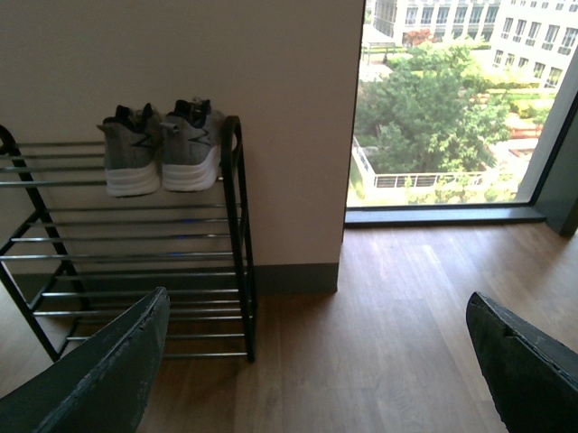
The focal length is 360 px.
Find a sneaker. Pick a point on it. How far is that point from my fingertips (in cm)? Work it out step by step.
Where the fingertips would meet: pixel (317, 301), depth ≈ 10.0 cm
Sneaker: pixel (133, 134), depth ≈ 54.2 cm
Ahead = object depth - fingertip depth = 54.2 - 10.0 = 44.2 cm
Right of the fingertips ≈ -24.4 cm
Down from the fingertips ≈ -15.2 cm
Distance = √(ahead² + right² + down²) = √(44.2² + (-24.4)² + (-15.2)²) = 52.7 cm
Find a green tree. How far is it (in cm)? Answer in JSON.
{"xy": [424, 117], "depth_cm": 121.0}
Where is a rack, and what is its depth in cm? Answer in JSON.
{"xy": [67, 277], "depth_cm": 84.9}
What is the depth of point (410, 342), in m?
0.92
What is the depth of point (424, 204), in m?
1.41
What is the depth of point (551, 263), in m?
1.19
